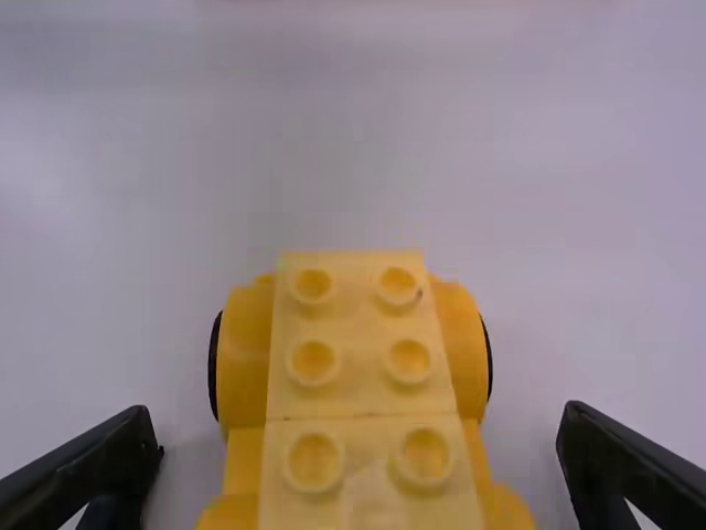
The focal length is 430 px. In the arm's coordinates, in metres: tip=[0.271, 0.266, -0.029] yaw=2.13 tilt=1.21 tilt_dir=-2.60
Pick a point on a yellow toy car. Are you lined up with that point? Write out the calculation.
Yellow toy car: pixel (360, 387)
Spot straight below the gripper: (357, 428)
Offset right in the image ≈ -0.002 m
Offset up in the image ≈ -0.005 m (measured in the arm's xy plane; from this camera angle, the point appears above the landing spot)
Image right, in the arm's axes = (cos(yaw), sin(yaw)) = (cos(2.13), sin(2.13)) = (-0.531, 0.848)
Image up, in the arm's axes = (-sin(yaw), cos(yaw)) = (-0.848, -0.531)
Move = offset right × image right + offset up × image up = -0.002 × (-0.531, 0.848) + (-0.005) × (-0.848, -0.531) = (0.005, 0.001) m
Goal = tip + move = (0.271, 0.266) + (0.005, 0.001) = (0.276, 0.267) m
Length of the move = √(0.005² + 0.001²) = 0.005 m
Lined up (within 0.02 m)? 0.005 < 0.02, so yes
